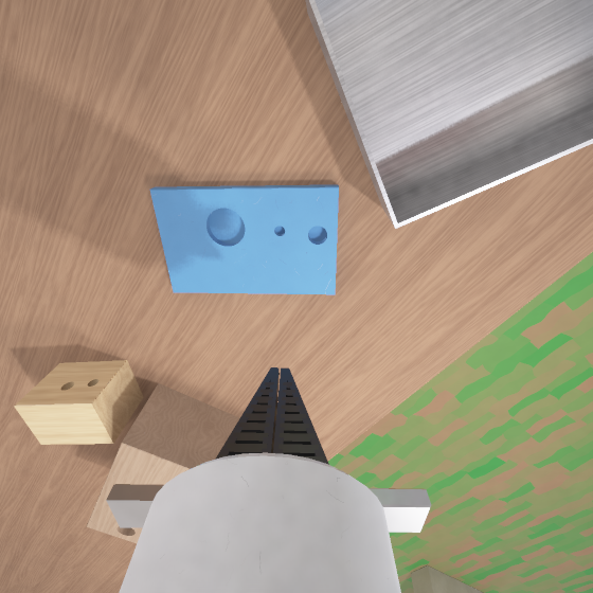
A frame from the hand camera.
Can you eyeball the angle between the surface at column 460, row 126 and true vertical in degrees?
90
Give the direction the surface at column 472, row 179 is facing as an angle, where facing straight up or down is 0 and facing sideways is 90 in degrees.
90
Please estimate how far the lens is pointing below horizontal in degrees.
61
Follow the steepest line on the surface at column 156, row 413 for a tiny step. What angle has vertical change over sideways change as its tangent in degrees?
90
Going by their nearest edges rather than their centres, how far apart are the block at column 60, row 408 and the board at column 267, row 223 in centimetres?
9
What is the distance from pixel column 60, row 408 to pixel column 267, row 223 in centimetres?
21
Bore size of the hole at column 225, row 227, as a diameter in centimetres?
3
